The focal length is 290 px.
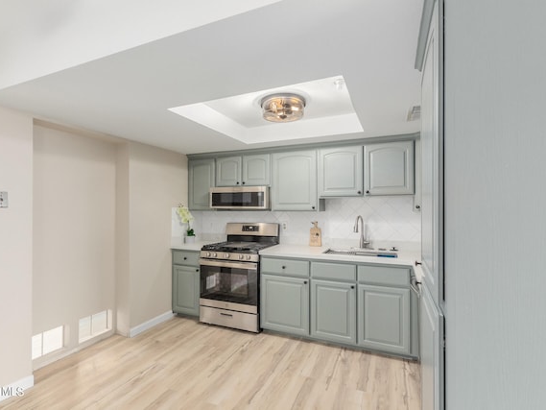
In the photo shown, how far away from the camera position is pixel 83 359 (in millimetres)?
2644

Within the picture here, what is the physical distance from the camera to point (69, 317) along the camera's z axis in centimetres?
277

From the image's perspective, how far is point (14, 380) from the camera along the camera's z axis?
2.13 m

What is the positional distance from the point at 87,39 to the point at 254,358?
8.76 feet

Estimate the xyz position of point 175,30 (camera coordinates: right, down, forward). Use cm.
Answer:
(-42, -74, 124)

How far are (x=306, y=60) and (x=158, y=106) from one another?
1194mm

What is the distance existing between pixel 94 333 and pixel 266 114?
2828mm

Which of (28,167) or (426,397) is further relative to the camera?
(28,167)

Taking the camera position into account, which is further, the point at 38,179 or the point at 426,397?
the point at 38,179

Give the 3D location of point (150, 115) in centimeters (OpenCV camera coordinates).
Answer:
(-99, -72, 234)

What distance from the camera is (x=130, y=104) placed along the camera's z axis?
6.83 ft

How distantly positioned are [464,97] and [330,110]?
2.32 m

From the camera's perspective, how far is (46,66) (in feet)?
5.21

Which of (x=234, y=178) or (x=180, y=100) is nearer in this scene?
(x=180, y=100)

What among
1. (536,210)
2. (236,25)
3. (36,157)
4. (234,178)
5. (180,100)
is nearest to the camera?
(536,210)

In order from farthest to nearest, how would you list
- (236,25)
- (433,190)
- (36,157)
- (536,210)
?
(36,157) → (236,25) → (433,190) → (536,210)

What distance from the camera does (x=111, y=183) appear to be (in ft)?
10.5

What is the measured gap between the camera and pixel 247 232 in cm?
390

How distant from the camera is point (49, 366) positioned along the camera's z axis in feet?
8.29

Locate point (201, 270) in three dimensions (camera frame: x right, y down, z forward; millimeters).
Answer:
(-848, 775, 3472)

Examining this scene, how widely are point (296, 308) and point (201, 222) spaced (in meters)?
1.95

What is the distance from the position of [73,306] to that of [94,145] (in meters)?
1.63

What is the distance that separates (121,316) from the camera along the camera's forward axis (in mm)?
3171
